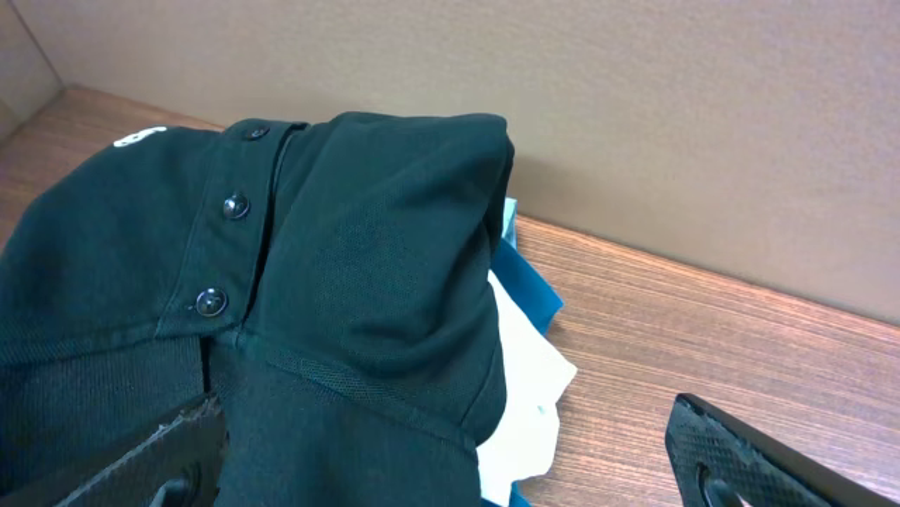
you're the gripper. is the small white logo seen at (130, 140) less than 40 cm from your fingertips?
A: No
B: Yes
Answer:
B: Yes
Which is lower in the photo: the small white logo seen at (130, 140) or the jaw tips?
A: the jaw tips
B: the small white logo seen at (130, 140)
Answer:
A: the jaw tips
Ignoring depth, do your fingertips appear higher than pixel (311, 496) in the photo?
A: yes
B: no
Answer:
A: yes
